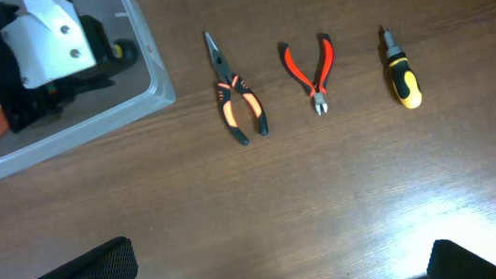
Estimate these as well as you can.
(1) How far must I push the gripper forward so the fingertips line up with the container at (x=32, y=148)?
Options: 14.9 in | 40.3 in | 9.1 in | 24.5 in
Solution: 9.1 in
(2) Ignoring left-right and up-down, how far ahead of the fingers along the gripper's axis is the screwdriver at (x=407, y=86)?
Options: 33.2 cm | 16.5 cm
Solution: 33.2 cm
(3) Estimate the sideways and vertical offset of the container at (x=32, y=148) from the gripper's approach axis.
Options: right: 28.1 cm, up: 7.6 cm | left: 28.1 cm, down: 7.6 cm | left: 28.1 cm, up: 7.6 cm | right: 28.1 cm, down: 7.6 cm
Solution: left: 28.1 cm, down: 7.6 cm
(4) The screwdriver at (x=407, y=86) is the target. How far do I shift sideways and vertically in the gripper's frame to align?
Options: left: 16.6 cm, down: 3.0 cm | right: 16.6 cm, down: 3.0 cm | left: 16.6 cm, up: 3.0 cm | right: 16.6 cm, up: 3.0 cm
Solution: right: 16.6 cm, down: 3.0 cm
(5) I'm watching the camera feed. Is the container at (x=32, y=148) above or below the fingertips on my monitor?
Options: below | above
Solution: above
